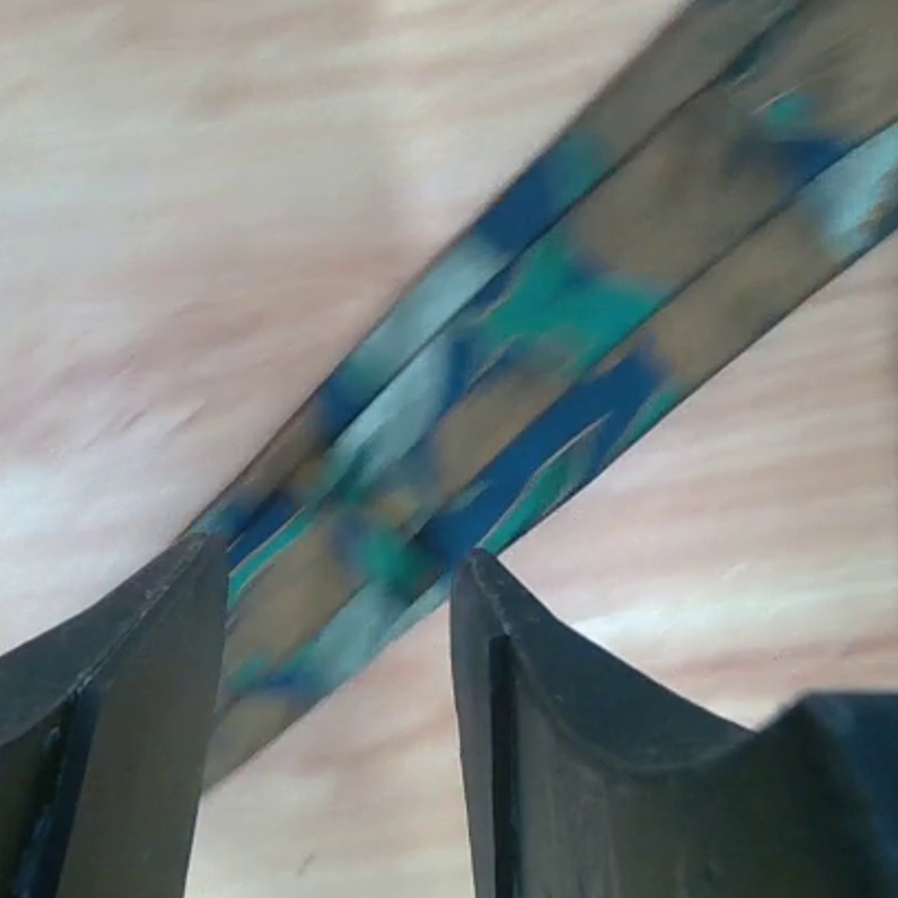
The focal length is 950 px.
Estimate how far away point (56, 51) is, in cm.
21.9
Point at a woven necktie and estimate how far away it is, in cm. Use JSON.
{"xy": [883, 40], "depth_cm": 21.5}
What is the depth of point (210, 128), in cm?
22.4
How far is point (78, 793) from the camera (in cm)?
7.5
